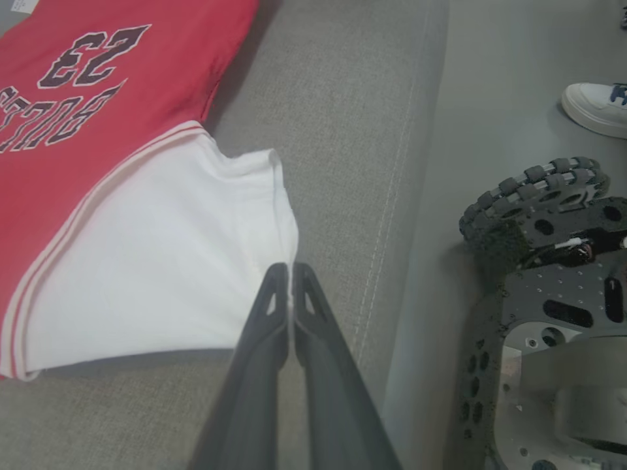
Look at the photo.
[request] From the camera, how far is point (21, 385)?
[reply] ~15.7 cm.
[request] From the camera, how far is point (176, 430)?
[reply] ~15.8 cm.
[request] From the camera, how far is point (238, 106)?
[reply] ~26.3 cm.
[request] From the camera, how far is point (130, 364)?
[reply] ~16.9 cm.
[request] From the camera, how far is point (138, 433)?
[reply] ~15.4 cm.
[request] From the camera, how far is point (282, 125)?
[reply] ~25.4 cm.
